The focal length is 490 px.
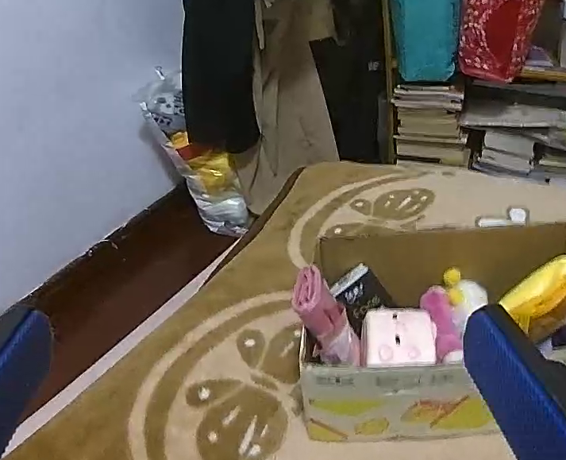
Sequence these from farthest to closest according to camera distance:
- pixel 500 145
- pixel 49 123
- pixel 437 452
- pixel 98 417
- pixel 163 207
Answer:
pixel 163 207
pixel 500 145
pixel 49 123
pixel 98 417
pixel 437 452

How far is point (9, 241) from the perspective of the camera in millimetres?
1045

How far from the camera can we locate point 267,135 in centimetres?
130.8

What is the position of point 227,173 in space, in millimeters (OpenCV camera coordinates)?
(-151, -153, 1326)

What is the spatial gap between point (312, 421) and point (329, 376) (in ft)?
0.22

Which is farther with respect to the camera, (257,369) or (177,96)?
(177,96)

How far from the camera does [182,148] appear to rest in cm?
126.0

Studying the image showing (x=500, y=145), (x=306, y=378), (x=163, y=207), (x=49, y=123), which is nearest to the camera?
(x=306, y=378)

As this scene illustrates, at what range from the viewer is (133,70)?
48.52 inches

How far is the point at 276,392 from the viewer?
0.44 meters

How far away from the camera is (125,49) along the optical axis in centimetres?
119.0

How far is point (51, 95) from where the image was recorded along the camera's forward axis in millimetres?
1045

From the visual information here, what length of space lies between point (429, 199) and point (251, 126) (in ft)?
2.28

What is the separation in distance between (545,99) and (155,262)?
121.3cm

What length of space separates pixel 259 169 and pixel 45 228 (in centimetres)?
59.5

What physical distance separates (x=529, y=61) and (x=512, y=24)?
189mm

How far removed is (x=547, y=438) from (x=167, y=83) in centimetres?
132.0

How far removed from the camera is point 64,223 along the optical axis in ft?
3.86

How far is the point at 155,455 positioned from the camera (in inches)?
15.18

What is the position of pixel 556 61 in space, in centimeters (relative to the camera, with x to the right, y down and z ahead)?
(73.9, -42.4, 110.7)

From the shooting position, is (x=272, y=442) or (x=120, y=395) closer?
(x=272, y=442)

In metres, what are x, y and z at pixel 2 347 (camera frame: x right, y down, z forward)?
(-0.055, 0.025, 0.085)

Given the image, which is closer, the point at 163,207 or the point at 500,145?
the point at 500,145
